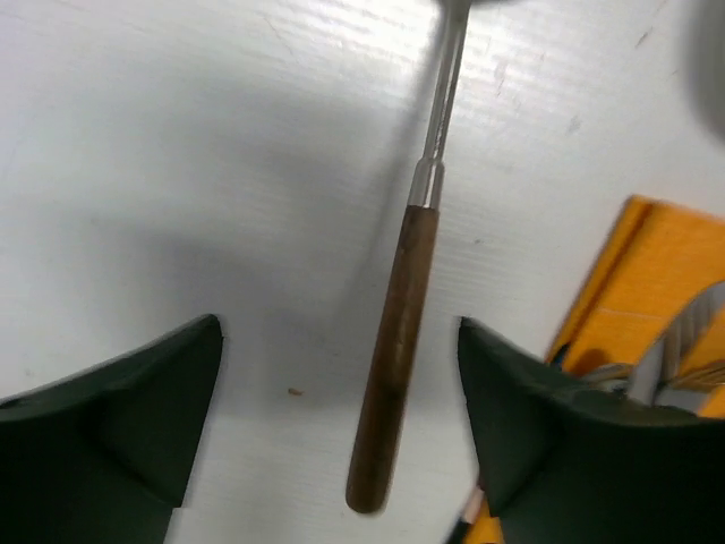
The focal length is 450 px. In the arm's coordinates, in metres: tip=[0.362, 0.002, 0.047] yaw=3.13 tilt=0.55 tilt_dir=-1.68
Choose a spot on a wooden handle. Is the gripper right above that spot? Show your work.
Wooden handle: at (383, 405)
Where the gripper would land: (337, 293)
Gap right in the picture ≈ 0.013 m
Gap up in the picture ≈ -0.015 m
Picture right, in the arm's axes = (cos(yaw), sin(yaw)) = (cos(3.13), sin(3.13)) = (-1.000, 0.012)
Picture up, in the arm's axes = (-sin(yaw), cos(yaw)) = (-0.012, -1.000)
Move = gap right × picture right + gap up × picture up = 0.013 × (-1.000, 0.012) + (-0.015) × (-0.012, -1.000) = (-0.013, 0.015) m
New position = tip + move = (0.362, 0.002) + (-0.013, 0.015) = (0.349, 0.017) m
Distance to move = √((-0.013)² + 0.015²) = 0.01985 m
Lined up (within 0.02 m)? 0.01985 < 0.02, so yes
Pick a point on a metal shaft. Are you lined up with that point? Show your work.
Metal shaft: at (428, 175)
Where the gripper would land: (337, 293)
Gap right in the picture ≈ 0.031 m
Gap up in the picture ≈ 0.047 m
Picture right, in the arm's axes = (cos(yaw), sin(yaw)) = (cos(3.13), sin(3.13)) = (-1.000, 0.012)
Picture up, in the arm's axes = (-sin(yaw), cos(yaw)) = (-0.012, -1.000)
Move = gap right × picture right + gap up × picture up = 0.031 × (-1.000, 0.012) + 0.047 × (-0.012, -1.000) = (-0.032, -0.047) m
New position = tip + move = (0.362, 0.002) + (-0.032, -0.047) = (0.330, -0.045) m
Distance to move = √((-0.032)² + (-0.047)²) = 0.057 m
Lined up (within 0.02 m)? 0.057 ≥ 0.02, so no
